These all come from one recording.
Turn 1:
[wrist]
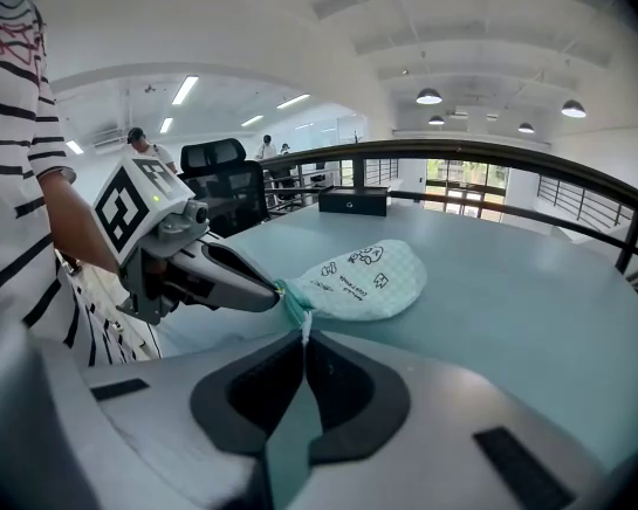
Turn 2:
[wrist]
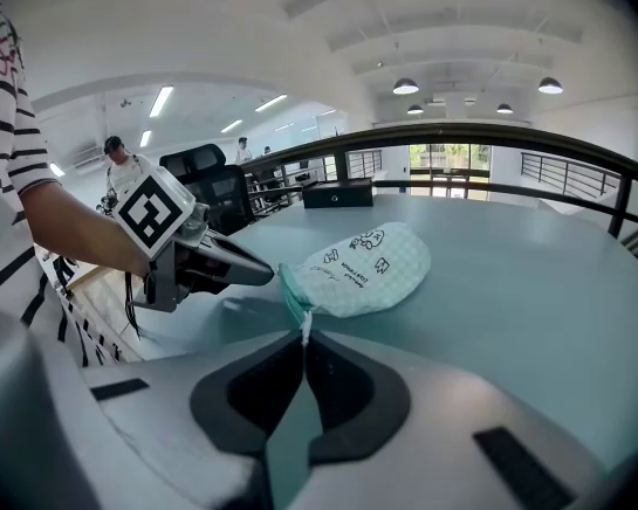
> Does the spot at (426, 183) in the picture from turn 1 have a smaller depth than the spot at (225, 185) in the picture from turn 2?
No.
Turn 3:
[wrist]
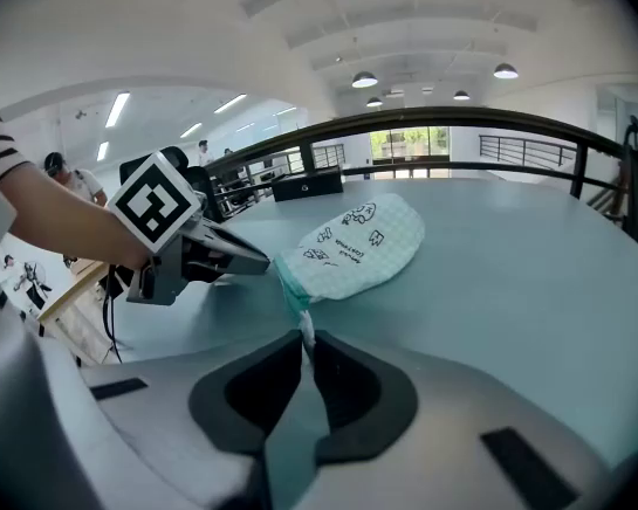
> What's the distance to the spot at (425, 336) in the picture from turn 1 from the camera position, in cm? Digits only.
19.1
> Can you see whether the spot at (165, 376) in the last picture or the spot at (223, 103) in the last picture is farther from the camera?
spot at (223, 103) in the last picture
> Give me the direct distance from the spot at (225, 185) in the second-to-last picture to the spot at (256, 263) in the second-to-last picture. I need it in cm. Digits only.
87.0
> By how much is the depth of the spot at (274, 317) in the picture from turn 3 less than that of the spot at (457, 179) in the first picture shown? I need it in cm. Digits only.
421.7
